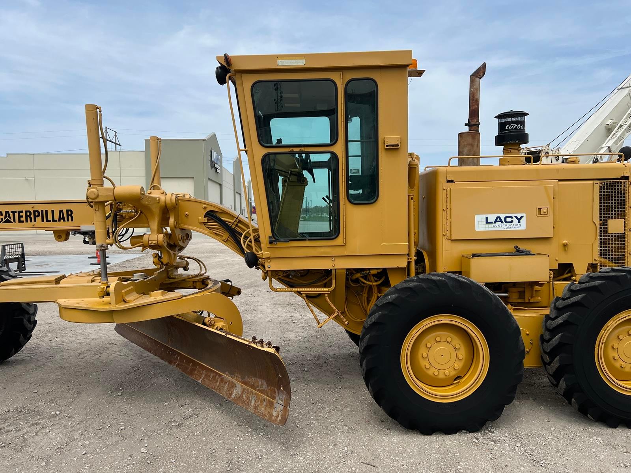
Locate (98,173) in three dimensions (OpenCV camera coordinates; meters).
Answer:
(-1.97, -0.57, 3.54)

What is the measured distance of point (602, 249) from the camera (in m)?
3.60

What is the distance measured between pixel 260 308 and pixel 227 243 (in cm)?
354

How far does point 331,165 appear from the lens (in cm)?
328

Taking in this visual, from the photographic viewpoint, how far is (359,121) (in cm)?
326

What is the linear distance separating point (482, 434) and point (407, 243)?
1.56 meters

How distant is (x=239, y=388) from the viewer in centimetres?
321

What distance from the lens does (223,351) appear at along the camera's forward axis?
11.1 ft

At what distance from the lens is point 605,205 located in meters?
3.56

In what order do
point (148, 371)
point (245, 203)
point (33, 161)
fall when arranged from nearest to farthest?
point (245, 203), point (148, 371), point (33, 161)

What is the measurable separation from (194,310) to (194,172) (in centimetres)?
3086

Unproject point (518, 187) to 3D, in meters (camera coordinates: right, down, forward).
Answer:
(1.79, -0.43, 3.45)

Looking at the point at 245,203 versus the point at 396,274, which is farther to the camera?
the point at 396,274

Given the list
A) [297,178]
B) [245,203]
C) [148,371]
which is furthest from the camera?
[148,371]

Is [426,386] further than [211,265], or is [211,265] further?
[211,265]

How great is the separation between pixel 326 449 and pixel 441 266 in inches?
70.3

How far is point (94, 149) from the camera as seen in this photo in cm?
350

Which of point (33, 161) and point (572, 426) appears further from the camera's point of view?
point (33, 161)

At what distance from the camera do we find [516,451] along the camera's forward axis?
2738 millimetres

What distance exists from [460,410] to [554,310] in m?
1.08

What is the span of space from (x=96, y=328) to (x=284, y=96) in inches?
192

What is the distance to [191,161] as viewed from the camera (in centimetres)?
3231

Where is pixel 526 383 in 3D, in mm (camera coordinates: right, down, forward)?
(2032, 1420, 3777)
